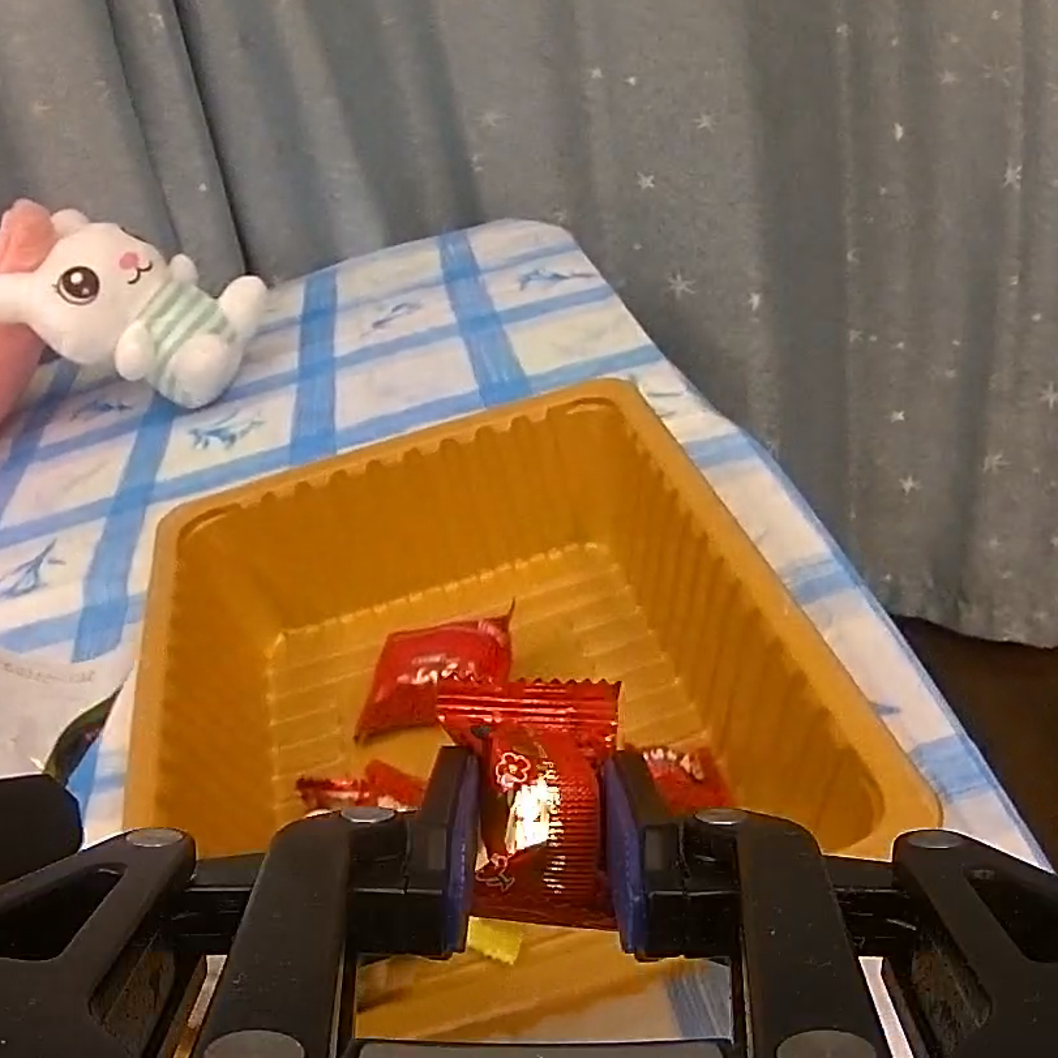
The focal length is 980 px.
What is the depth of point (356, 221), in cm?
80.8
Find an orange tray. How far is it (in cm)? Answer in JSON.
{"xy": [566, 505], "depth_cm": 42.6}
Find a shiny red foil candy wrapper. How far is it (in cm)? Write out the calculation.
Pixel: (458, 652)
Edges: (369, 688), (511, 654)
Apparent span = sqrt((511 - 369)**2 + (688 - 654)**2) = 146 px
Actual span ~ 5.3 cm
Depth = focal length * actual span / apparent span = 980 * 5.3 / 146 = 35.6 cm
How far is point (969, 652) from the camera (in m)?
1.288
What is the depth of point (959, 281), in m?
1.017
